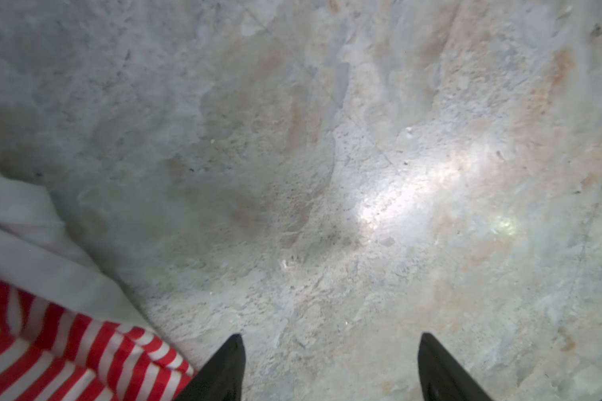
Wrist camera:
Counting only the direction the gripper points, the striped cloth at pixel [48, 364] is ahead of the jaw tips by 0.5 cm.
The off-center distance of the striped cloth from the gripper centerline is 11.0 cm left.
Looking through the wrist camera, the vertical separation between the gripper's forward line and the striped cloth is 1.6 cm down.
